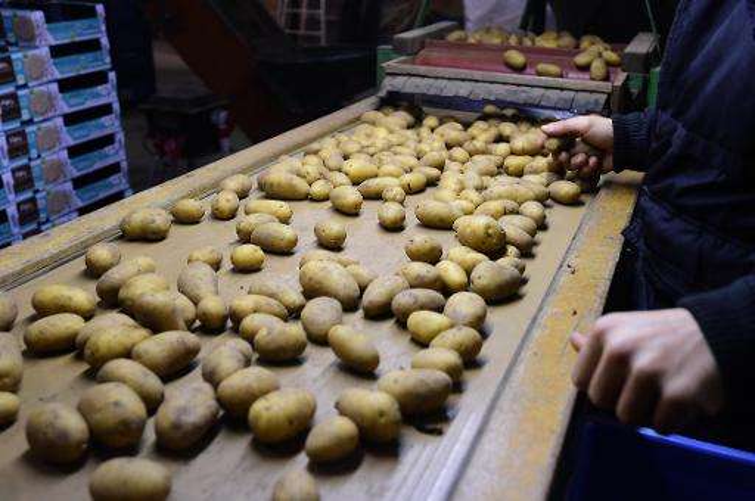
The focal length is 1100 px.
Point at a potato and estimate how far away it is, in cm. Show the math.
Position in the image: (418, 389)
Edge pixels: (378, 385), (450, 392)
Size in the image = sqrt((450 - 378)**2 + (392 - 385)**2) = 72 px
True size ~ 7.0 cm
Depth = focal length * true size / size in the image = 1100 * 7.0 / 72 = 106.9 cm
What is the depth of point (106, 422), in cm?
100.1
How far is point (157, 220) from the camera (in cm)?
147.3
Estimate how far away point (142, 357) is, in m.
1.11
